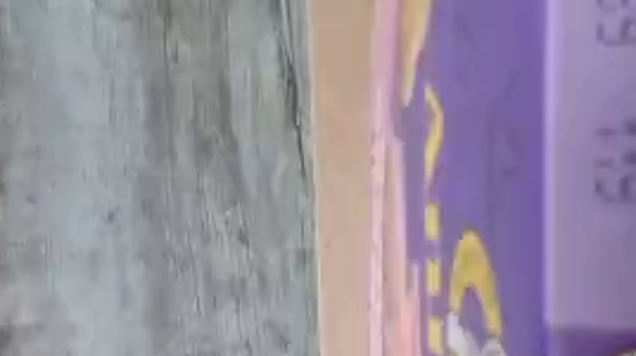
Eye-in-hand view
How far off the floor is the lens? Approximately 385 millimetres.
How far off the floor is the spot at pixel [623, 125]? Approximately 274 millimetres.
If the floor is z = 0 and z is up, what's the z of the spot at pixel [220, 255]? Approximately 0 millimetres.
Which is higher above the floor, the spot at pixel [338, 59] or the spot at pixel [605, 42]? The spot at pixel [605, 42].
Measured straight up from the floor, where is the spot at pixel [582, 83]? Approximately 274 millimetres.
